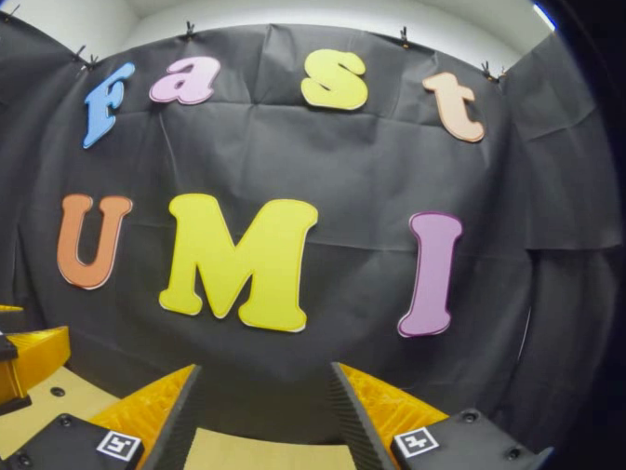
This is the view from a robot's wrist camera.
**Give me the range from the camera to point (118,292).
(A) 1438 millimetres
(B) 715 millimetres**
(B)

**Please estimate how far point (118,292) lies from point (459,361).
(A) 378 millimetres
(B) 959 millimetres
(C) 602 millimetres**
(B)

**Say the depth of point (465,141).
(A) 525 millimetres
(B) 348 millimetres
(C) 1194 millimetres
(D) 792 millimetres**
(D)

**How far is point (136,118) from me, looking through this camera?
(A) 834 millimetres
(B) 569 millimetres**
(A)

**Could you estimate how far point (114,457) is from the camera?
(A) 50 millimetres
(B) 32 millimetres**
(A)

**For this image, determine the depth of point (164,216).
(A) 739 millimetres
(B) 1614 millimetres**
(A)

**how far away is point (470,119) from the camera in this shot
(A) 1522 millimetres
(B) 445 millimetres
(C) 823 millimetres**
(C)

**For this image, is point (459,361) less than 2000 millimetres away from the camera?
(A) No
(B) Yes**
(B)

